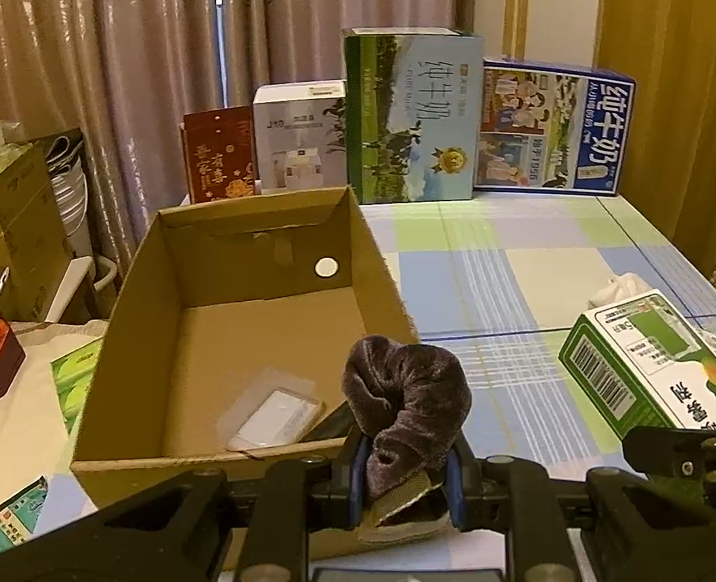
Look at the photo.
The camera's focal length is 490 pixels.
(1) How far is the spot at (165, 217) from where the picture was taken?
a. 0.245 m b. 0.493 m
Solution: b
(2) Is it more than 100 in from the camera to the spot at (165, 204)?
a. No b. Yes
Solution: a
